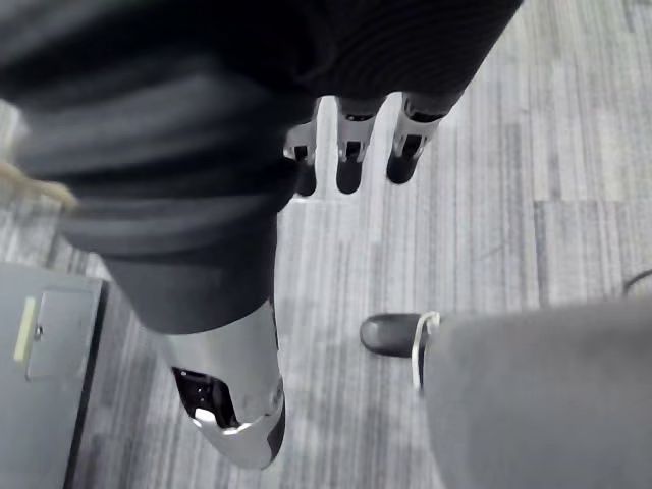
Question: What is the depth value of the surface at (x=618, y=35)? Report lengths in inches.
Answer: About 22.3in.

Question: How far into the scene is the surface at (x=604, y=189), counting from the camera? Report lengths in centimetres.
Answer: About 51.4cm.

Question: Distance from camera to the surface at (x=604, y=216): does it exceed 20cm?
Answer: Yes.

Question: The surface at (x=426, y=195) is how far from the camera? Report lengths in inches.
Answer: About 22.3in.

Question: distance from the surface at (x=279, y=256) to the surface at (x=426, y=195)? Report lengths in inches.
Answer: About 11.7in.

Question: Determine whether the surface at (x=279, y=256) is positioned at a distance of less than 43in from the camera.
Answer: Yes.

